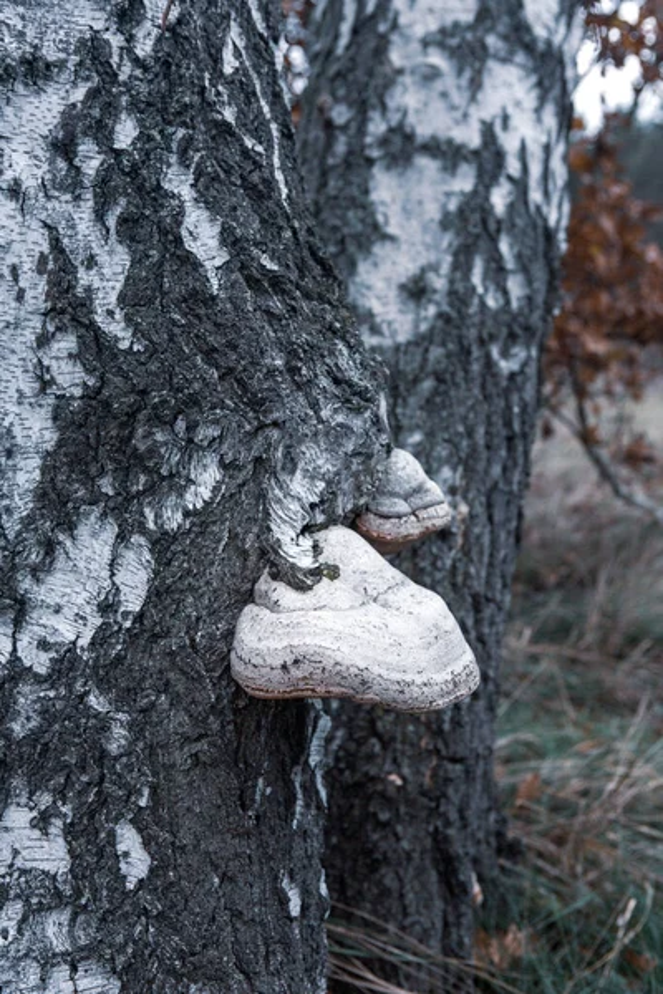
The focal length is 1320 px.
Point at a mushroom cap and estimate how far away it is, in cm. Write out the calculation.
Position in the image: (353, 636)
Endpoints: (237, 623), (469, 650)
Span in the image = √((469 − 237)² + (650 − 623)²) = 234 px
True span ≈ 14.5 cm
Depth = focal length × true span ÷ span in the image = 1320 × 14.5 ÷ 234 = 81.8 cm
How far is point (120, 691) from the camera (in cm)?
84.4
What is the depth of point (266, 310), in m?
0.88
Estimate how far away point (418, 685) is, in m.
0.81
